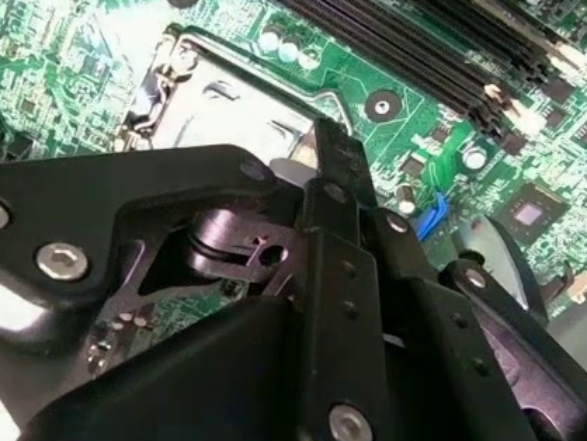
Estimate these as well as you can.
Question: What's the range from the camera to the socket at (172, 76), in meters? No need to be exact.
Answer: about 0.18 meters

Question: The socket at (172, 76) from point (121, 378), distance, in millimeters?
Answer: about 133 millimeters

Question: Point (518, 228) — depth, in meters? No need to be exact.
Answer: about 0.21 meters

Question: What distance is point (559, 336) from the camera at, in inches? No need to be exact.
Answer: about 9 inches

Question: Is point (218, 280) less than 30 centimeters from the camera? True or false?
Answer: true

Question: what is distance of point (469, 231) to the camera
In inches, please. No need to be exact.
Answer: about 7 inches

